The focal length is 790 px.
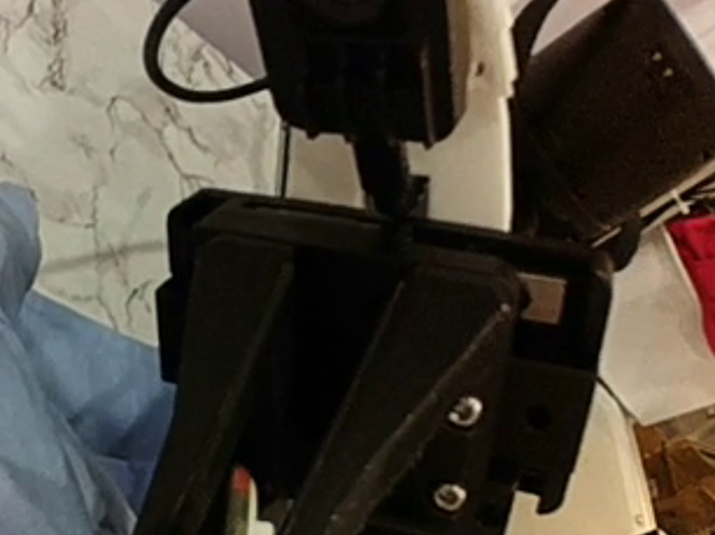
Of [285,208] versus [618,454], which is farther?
[618,454]

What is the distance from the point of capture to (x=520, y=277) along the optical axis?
0.15 metres

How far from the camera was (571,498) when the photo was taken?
680mm

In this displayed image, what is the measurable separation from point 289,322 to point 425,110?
5.2 cm

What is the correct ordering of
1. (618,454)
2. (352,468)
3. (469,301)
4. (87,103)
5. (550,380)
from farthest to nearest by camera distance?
(618,454) > (87,103) > (550,380) > (469,301) > (352,468)

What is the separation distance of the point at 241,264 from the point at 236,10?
0.47m

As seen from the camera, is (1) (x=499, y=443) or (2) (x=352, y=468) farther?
(1) (x=499, y=443)

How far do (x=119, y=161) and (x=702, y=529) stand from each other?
125.07 inches

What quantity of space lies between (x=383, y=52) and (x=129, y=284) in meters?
0.26

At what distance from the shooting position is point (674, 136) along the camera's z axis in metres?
0.20

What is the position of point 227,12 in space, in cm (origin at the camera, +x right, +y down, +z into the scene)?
(-9.4, -19.3, 57.2)

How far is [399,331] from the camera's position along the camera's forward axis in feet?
0.45

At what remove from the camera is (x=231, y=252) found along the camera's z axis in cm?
15.6

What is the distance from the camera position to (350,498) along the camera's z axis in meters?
0.12

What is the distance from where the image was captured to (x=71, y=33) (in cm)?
42.9

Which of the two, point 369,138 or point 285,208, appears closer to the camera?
point 369,138

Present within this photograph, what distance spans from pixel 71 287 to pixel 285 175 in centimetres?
23.1

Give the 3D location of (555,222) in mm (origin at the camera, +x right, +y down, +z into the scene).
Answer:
(57, -13, 225)

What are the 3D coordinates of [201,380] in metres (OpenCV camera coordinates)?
(-0.027, 0.019, 0.134)

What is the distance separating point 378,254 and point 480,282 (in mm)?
22

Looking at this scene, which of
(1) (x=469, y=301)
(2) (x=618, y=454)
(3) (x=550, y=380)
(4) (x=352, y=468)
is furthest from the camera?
(2) (x=618, y=454)

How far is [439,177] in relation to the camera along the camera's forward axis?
0.17m

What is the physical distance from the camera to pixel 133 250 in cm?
37.5
